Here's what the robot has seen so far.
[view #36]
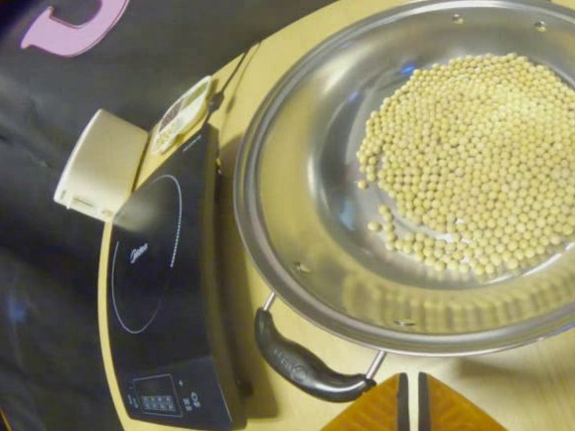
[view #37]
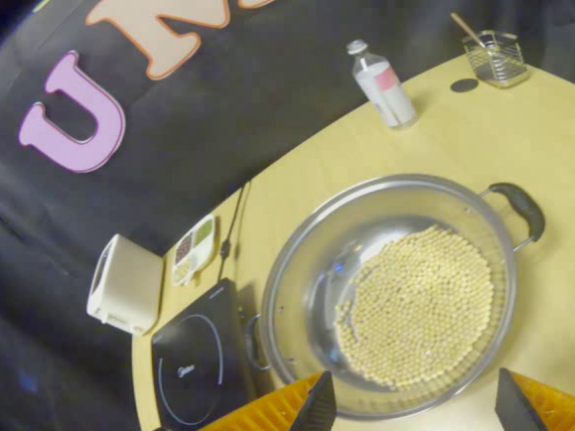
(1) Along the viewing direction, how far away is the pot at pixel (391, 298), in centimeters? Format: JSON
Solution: {"answer_cm": 33}
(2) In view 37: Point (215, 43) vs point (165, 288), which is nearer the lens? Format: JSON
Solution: {"answer": "point (215, 43)"}
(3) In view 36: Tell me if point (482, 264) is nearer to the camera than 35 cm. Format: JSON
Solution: {"answer": true}
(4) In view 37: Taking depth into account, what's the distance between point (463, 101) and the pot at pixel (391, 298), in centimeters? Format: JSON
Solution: {"answer_cm": 42}
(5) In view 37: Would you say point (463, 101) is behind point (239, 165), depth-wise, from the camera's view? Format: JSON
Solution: {"answer": false}
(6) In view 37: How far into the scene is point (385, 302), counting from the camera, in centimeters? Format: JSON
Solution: {"answer_cm": 33}
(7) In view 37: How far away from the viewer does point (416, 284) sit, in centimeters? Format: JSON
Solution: {"answer_cm": 32}
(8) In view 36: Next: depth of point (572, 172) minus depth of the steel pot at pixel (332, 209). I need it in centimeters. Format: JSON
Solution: {"answer_cm": -11}
